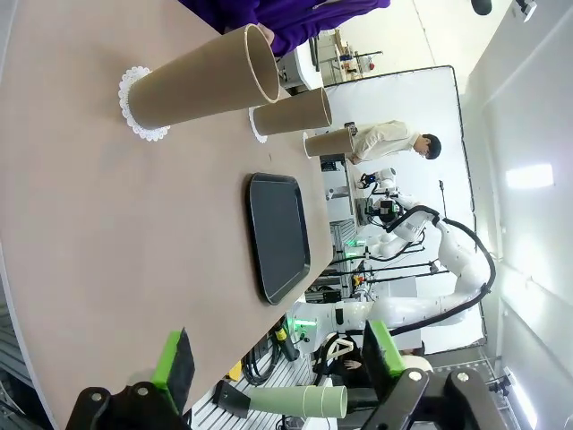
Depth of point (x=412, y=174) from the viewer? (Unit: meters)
3.65 meters
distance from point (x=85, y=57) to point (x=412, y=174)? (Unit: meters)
3.85 meters
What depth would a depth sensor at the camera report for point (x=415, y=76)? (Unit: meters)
3.49 meters
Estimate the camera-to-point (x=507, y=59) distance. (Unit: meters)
3.08 meters
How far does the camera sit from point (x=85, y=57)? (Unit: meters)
0.27 meters
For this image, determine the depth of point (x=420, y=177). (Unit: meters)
3.65 meters
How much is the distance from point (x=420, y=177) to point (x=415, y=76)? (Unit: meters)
1.27 meters
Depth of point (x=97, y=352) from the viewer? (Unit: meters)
0.25 meters
